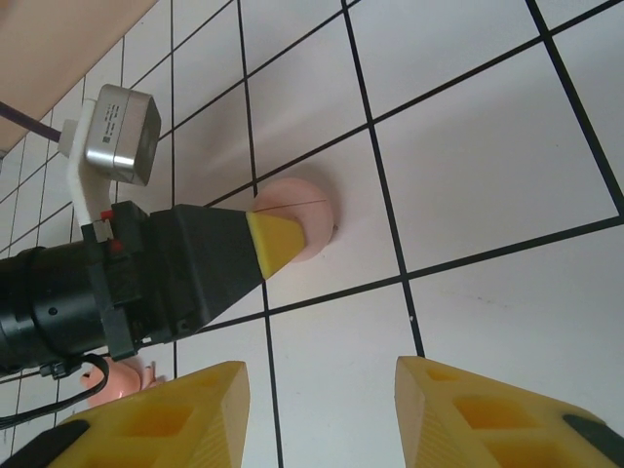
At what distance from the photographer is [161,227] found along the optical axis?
0.576ft

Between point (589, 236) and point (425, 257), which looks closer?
point (589, 236)

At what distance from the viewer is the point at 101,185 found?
7.36 inches

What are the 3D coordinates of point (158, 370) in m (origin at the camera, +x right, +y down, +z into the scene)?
(-0.126, 0.109, 0.315)

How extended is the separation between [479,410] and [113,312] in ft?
0.459

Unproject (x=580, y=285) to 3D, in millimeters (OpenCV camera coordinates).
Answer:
(115, 20, 163)

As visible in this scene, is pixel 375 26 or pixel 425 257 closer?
pixel 425 257

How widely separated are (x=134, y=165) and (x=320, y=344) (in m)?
0.143

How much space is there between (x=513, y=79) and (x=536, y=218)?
7.6 cm

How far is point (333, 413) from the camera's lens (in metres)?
0.217

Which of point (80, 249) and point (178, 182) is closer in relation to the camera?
point (80, 249)

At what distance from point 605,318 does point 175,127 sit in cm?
36.5

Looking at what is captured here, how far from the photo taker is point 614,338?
0.501ft

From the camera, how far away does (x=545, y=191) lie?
178 mm

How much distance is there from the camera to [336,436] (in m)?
0.213

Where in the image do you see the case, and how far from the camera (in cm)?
[307, 207], 23.1 cm

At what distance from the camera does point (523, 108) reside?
0.628 feet

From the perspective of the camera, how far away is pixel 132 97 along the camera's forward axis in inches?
7.44
